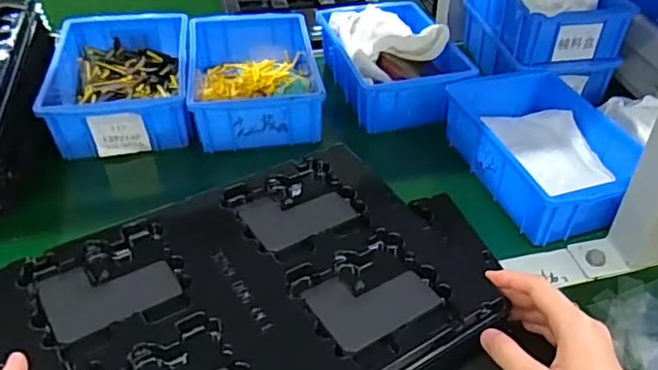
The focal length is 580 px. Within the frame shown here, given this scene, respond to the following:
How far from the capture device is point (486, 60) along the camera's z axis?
75.2 cm

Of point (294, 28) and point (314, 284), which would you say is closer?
point (314, 284)

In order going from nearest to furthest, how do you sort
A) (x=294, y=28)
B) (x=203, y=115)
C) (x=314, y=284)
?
(x=314, y=284), (x=203, y=115), (x=294, y=28)

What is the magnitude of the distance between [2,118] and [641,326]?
578mm

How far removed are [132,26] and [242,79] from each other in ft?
0.527

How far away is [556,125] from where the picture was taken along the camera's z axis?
0.604 meters

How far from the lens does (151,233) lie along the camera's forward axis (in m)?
0.446

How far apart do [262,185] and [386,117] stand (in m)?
0.209

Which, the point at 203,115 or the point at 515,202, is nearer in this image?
the point at 515,202

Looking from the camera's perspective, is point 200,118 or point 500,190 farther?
point 200,118

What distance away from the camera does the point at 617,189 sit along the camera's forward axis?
482mm

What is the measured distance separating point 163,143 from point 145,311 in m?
0.275

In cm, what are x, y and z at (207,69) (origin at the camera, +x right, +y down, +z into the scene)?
(-14.7, -14.3, 74.7)

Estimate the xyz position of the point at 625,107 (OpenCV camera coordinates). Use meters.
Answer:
(0.337, -0.089, 0.622)

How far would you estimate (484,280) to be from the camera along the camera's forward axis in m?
0.392

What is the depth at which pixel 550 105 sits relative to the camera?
2.065 feet

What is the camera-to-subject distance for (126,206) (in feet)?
2.160

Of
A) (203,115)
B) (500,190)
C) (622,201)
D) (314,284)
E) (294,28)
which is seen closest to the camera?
(314,284)

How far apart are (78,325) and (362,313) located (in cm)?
17.9

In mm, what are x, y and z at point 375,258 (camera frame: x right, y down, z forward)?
(36, 55, 426)

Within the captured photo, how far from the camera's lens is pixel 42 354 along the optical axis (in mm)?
363

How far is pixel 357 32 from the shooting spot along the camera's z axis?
70.7 cm

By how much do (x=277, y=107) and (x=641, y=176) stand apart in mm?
353
